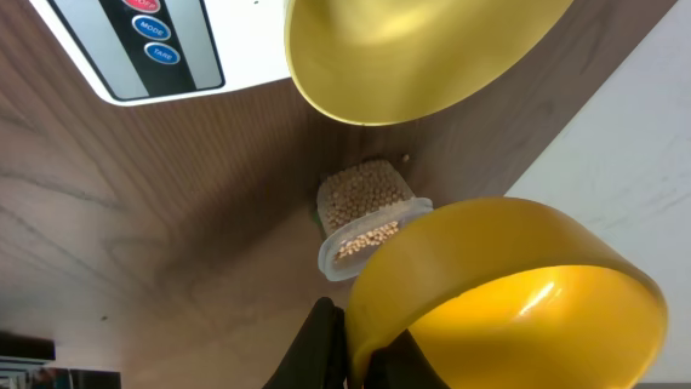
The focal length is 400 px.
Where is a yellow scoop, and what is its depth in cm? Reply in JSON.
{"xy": [531, 314], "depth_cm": 10.6}
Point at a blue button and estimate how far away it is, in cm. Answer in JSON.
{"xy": [159, 51], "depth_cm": 18.0}
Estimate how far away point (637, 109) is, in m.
0.446
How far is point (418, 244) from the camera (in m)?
0.079
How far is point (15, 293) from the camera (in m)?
0.360
